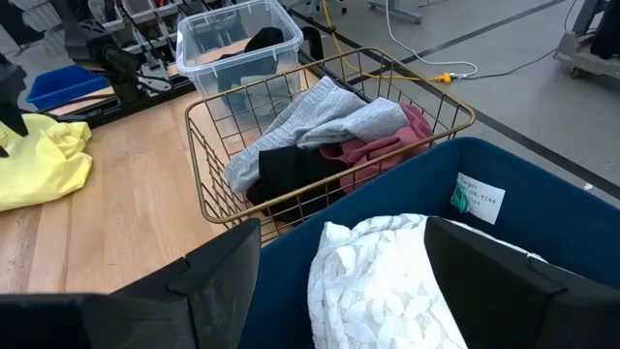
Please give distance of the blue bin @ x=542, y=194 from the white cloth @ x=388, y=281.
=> 0.137m
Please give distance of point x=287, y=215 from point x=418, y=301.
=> 0.194m
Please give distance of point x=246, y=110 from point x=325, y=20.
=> 2.828m
